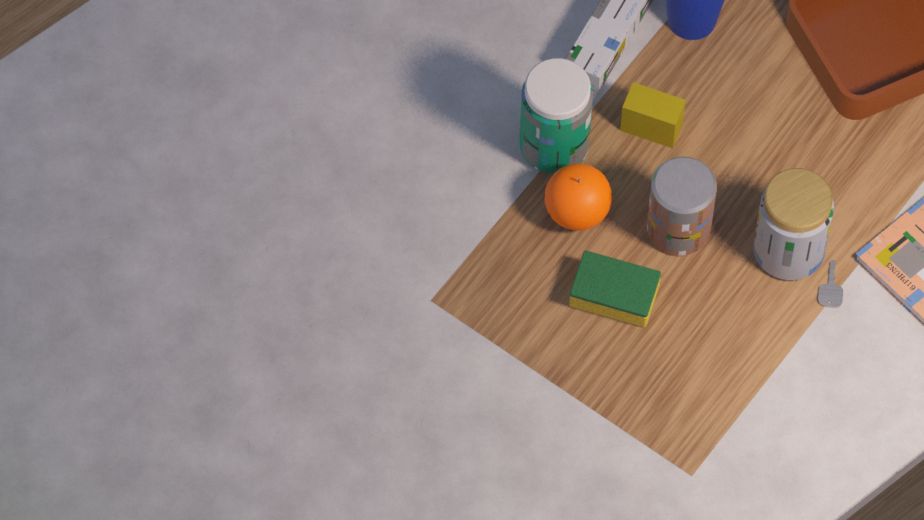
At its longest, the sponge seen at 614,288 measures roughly 0.09 meters.
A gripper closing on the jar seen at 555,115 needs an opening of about 0.08 meters.
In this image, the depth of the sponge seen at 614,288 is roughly 4.15 meters.
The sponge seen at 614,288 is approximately 0.07 meters in width.
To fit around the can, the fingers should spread 0.07 meters.
